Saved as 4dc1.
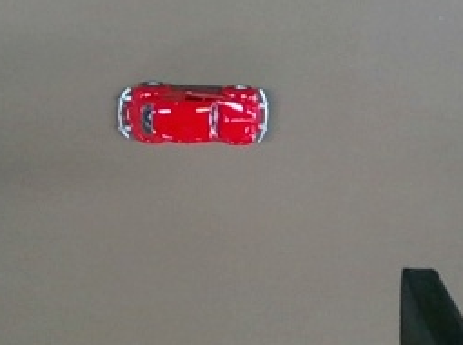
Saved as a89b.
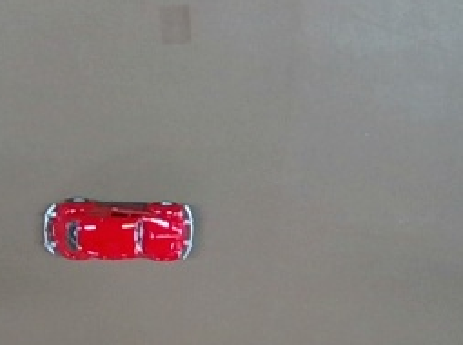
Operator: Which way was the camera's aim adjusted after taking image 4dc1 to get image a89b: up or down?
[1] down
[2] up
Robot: 2
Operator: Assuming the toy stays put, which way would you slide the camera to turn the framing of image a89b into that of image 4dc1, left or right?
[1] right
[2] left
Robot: 2
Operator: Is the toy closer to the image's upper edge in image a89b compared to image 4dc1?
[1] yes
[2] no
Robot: 2
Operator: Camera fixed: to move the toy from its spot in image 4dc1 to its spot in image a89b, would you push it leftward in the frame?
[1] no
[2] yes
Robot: 2
